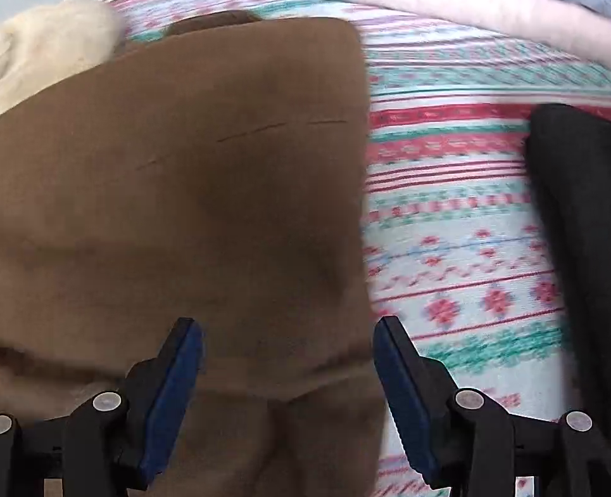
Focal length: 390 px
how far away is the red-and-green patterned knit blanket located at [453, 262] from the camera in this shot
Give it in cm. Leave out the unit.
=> 20.8
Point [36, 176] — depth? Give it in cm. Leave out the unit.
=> 20.2
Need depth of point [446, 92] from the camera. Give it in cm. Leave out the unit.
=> 26.2
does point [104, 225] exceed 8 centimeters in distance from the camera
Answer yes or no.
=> yes
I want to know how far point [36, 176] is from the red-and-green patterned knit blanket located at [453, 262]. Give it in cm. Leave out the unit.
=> 25.7
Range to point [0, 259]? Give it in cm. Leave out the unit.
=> 18.9
